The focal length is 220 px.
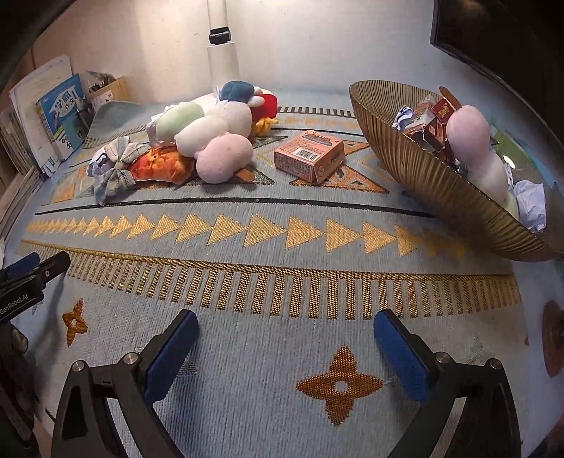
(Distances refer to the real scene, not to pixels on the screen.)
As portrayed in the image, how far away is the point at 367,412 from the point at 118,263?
7.68 inches

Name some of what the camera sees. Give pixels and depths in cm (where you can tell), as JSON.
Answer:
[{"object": "orange pouch", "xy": [160, 166], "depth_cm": 17.2}, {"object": "plush dango toy", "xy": [212, 130], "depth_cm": 16.6}, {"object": "plaid bow", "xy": [115, 167], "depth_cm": 16.6}, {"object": "gold ribbed bowl", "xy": [441, 190], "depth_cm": 9.4}, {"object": "dark screen", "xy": [494, 35]}, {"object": "pink carton", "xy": [310, 155], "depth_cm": 16.6}]

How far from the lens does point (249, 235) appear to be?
5.75 inches

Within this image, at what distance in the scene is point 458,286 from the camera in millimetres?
119

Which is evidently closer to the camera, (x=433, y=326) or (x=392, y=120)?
(x=433, y=326)

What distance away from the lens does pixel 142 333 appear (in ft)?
0.351

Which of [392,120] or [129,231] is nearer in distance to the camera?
[129,231]

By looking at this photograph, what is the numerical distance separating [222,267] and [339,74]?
1.305 feet

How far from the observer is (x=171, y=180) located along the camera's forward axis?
6.90 inches

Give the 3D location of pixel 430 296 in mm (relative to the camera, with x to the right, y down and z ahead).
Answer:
(95, 32, 117)

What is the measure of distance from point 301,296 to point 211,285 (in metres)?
0.055

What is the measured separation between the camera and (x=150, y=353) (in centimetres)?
6.8

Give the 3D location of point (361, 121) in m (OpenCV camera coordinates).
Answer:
(0.056, -0.093, 0.132)

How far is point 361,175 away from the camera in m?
0.183

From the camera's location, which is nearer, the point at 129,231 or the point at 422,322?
the point at 422,322

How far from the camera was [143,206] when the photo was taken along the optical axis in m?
0.168

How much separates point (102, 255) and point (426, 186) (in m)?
0.246

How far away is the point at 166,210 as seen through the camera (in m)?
0.164
